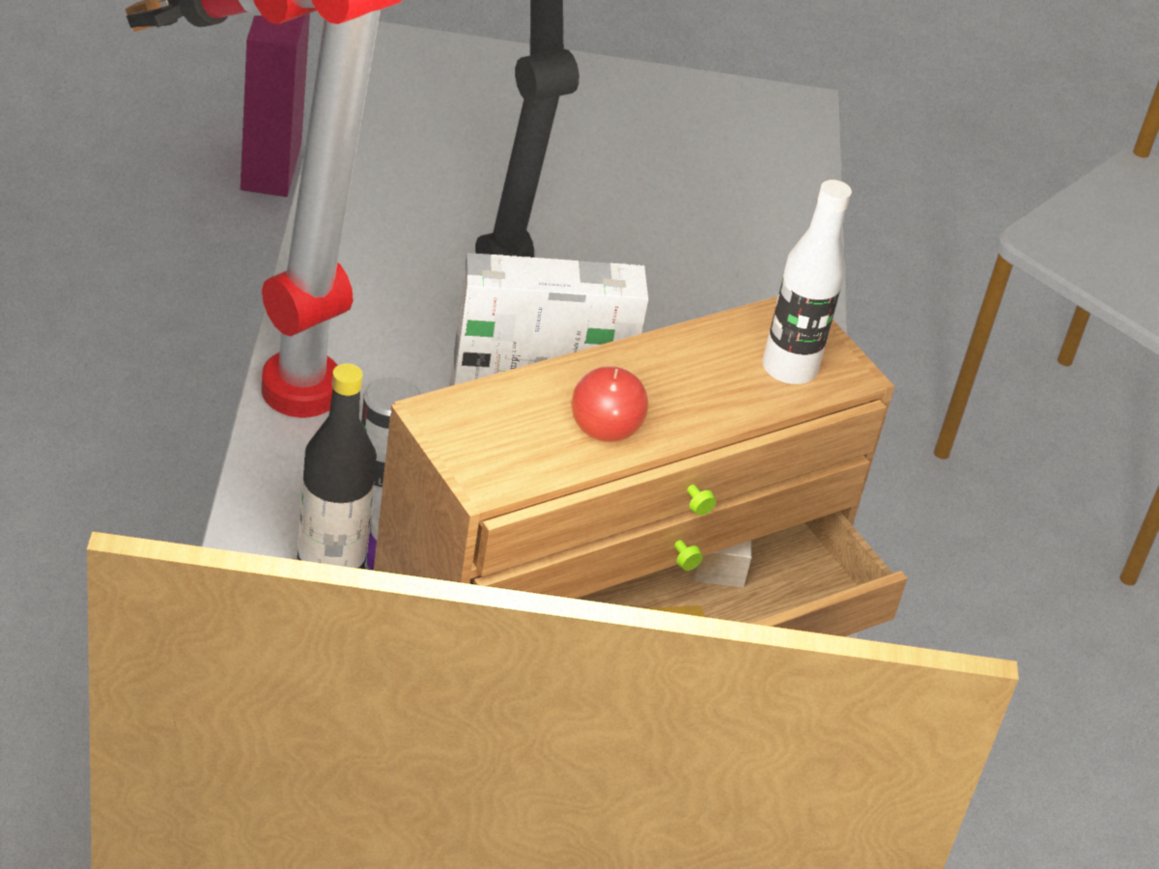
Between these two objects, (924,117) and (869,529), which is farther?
(924,117)

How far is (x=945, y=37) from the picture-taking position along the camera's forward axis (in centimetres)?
488.3

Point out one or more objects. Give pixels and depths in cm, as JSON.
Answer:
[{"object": "bottle", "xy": [338, 481], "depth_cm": 242.6}]

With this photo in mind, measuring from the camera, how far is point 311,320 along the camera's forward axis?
2656 millimetres

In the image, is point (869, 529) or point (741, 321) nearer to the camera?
point (741, 321)

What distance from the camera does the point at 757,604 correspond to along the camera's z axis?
2.500m

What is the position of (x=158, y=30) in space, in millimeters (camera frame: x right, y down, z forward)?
(-821, -789, 4512)

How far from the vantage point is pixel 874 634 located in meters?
3.574

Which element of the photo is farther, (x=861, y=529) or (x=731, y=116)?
(x=861, y=529)

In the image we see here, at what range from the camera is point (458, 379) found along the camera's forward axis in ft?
8.502

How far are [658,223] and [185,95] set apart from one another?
1.541 metres

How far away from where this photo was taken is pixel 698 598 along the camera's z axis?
8.186 ft

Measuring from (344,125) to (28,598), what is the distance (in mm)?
1228

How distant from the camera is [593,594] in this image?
247.8 centimetres

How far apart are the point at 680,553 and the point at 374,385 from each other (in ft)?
1.520

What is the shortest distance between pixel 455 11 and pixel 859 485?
2.454 meters

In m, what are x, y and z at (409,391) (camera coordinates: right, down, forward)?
(-0.194, -0.049, 2.634)

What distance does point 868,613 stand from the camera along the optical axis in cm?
247.7
